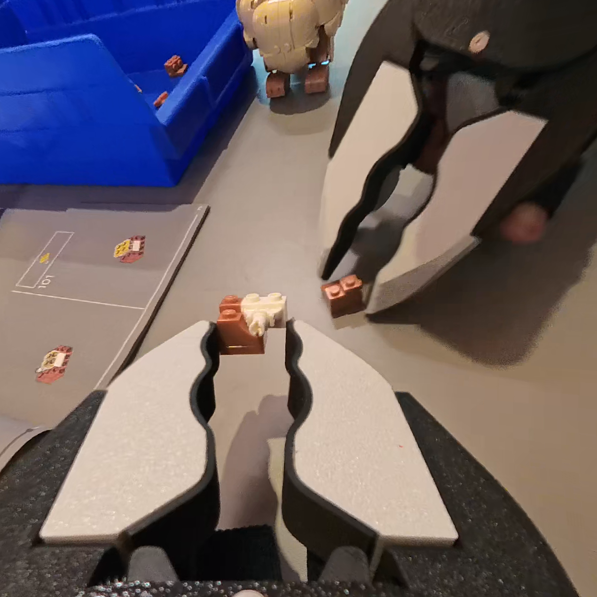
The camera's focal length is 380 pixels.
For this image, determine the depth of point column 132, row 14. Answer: Around 0.403 meters.
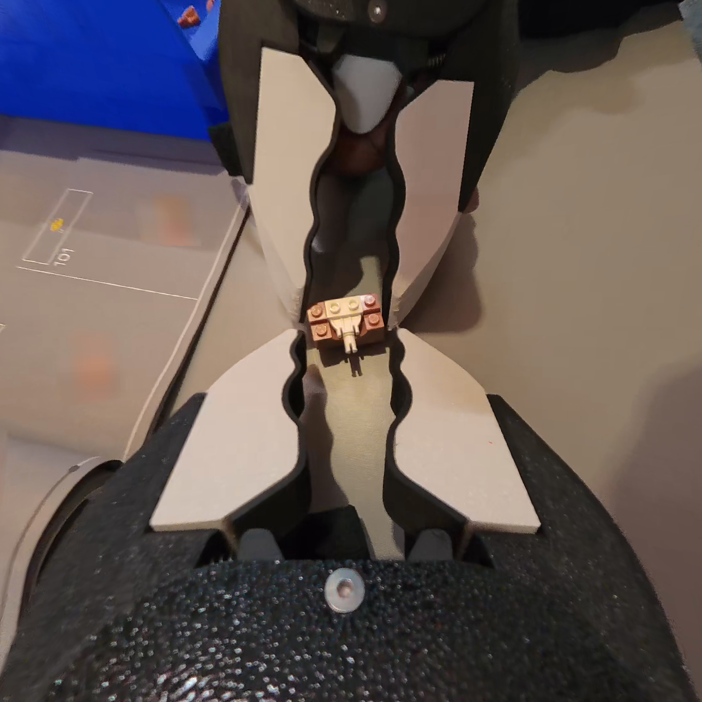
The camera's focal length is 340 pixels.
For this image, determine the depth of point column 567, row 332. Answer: Around 0.162 meters.
